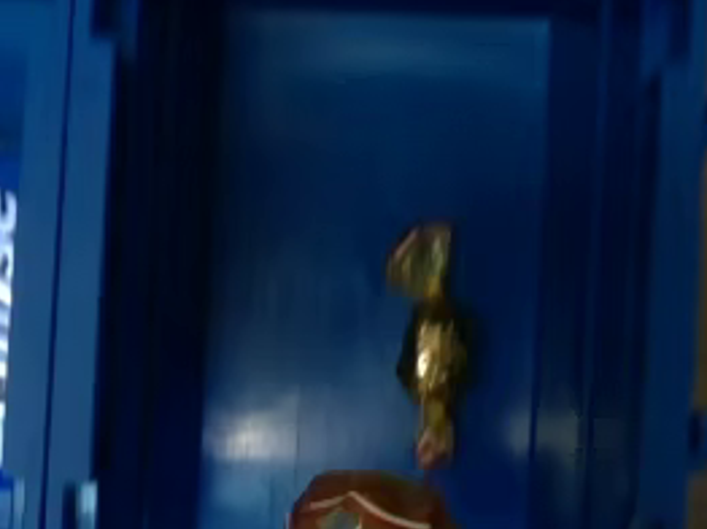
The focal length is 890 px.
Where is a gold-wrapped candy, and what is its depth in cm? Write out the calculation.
Position in the image: (419, 268)
Opposite edges: (420, 228), (440, 462)
Size in pixels = √((440 − 420)² + (462 − 228)²) = 235 px
Real size ≈ 5.7 cm
Distance = focal length × real size ÷ size in pixels = 890 × 5.7 ÷ 235 = 21.6 cm
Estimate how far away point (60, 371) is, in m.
0.138
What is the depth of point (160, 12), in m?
0.160
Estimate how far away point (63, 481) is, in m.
0.138
